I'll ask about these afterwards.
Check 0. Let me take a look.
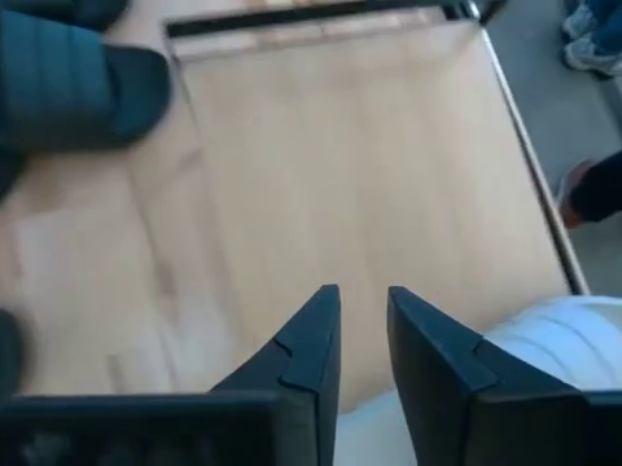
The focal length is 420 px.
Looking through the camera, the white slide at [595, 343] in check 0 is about 19 cm away.
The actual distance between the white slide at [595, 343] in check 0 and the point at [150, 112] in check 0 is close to 36 cm.
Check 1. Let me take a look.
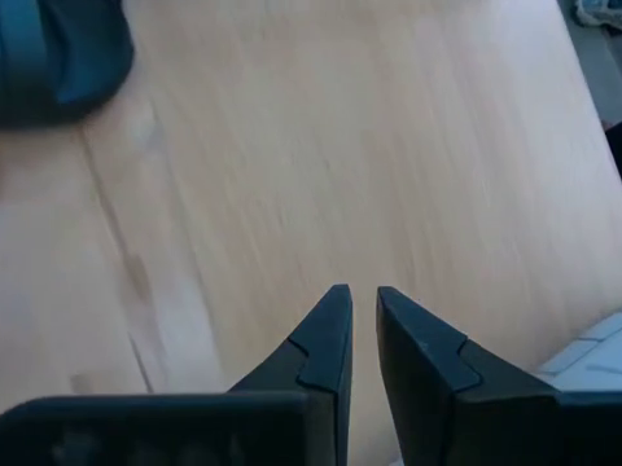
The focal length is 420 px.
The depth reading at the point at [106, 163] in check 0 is 38 cm.
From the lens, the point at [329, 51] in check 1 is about 34 cm away.
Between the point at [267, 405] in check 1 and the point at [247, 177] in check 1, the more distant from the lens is the point at [247, 177] in check 1.
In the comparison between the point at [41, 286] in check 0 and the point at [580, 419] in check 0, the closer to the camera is the point at [580, 419] in check 0.
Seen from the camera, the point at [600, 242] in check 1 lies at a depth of 35 cm.
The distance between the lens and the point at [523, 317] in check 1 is 33 cm.
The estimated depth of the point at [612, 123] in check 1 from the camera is 128 cm.
